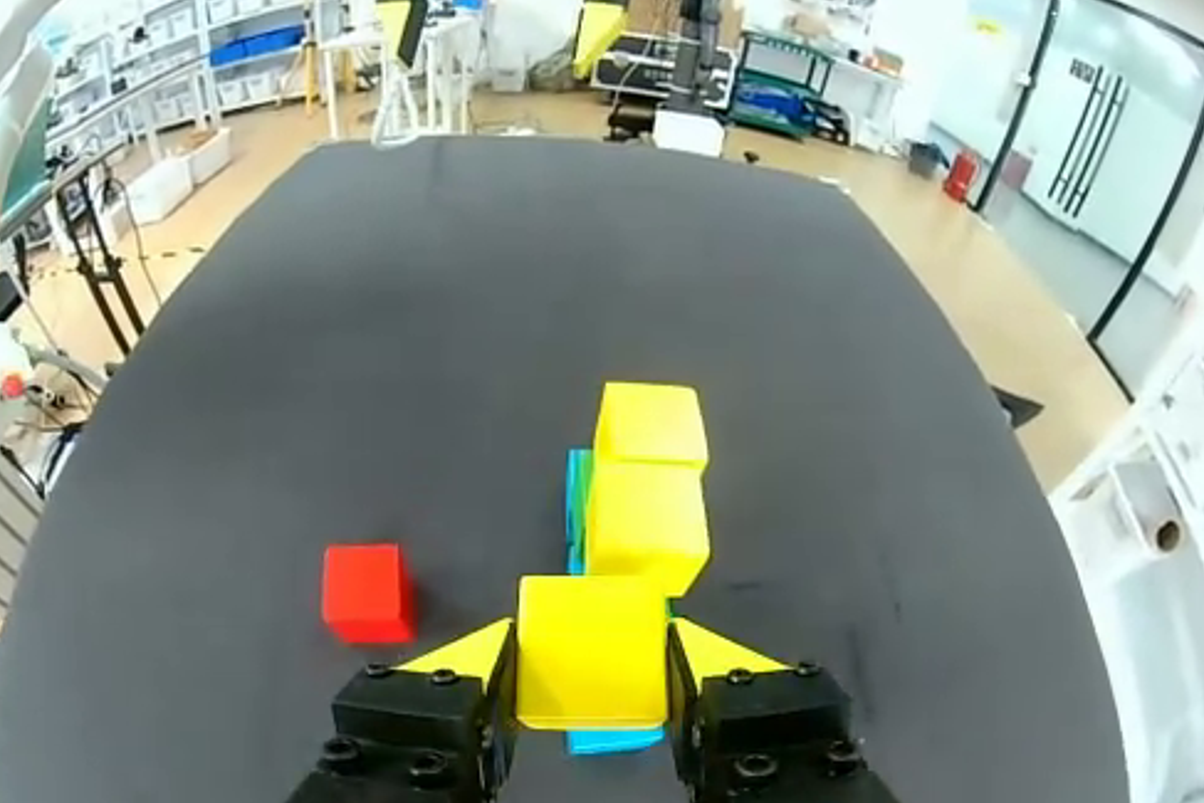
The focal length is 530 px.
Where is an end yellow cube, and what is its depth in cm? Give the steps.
Position in the image: (648, 423)
Opposite edges: (600, 417), (703, 429)
Size in the image = sqrt((703 - 600)^2 + (429 - 417)^2) = 104 px
Physical size ≈ 3.1 cm
Distance from the camera = focal length * physical size / size in the image = 530 * 3.1 / 104 = 15.8 cm
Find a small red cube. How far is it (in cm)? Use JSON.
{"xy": [367, 601], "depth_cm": 16.6}
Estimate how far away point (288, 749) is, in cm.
14.6
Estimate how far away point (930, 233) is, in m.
2.645
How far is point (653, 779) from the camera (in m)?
0.164
